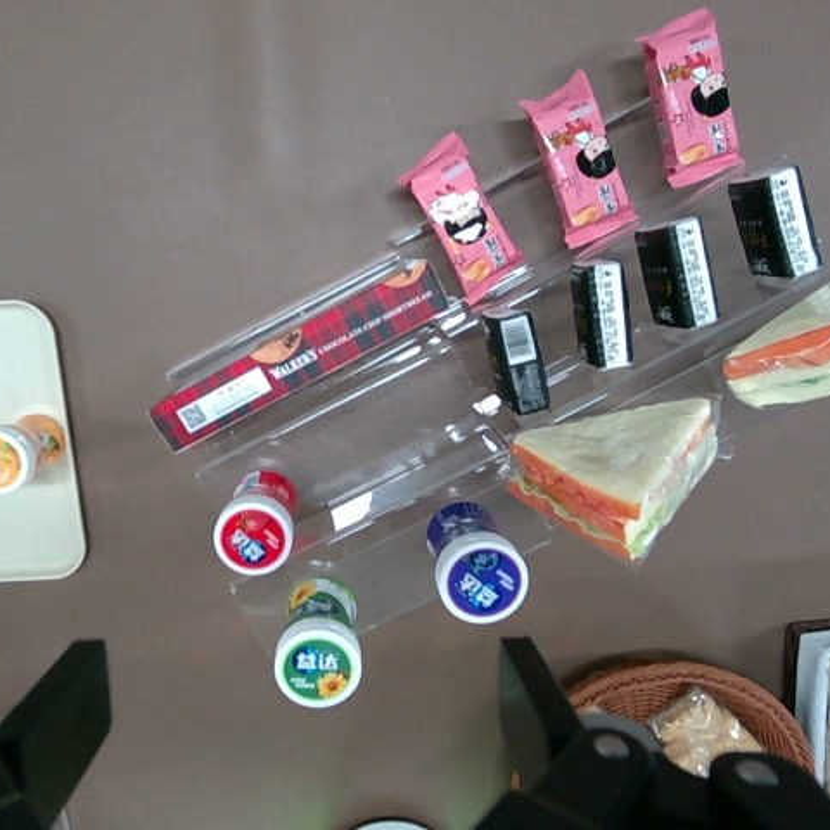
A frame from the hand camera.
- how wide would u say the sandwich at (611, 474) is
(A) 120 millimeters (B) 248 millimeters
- (A)
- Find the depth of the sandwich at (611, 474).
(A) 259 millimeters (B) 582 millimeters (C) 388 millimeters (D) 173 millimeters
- (C)
